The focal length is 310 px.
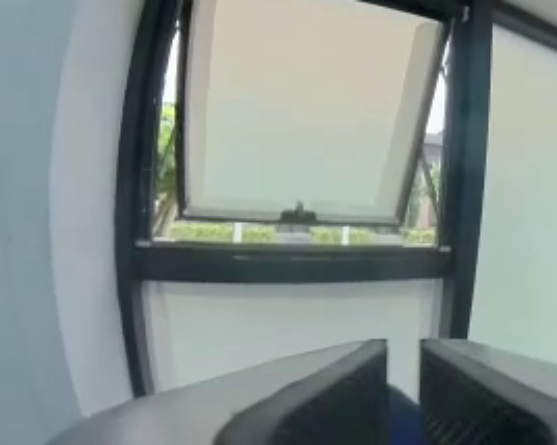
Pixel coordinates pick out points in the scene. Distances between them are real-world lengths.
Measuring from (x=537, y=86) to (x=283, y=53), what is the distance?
32.78 inches

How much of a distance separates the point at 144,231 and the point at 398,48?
808 millimetres

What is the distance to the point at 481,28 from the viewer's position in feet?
2.17

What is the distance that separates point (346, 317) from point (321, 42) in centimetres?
74.6

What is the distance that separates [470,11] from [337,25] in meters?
0.40

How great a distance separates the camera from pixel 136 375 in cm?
78.2

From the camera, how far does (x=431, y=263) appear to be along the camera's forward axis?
0.81 meters

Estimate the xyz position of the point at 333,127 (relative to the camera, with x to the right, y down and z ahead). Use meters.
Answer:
(0.135, -0.248, 0.794)

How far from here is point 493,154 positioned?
766 millimetres

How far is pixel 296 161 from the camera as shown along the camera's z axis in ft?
2.65

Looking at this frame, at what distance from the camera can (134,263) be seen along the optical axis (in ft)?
2.49

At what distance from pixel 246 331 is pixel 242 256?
210 mm

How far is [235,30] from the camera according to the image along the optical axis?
2.404 feet

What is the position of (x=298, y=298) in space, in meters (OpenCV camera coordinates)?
(0.046, 0.199, 0.834)

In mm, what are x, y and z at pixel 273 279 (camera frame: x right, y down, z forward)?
(-15, 140, 794)

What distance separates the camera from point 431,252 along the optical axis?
2.632 feet

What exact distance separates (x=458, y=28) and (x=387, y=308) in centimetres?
87.0

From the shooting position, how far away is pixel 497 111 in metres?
0.74
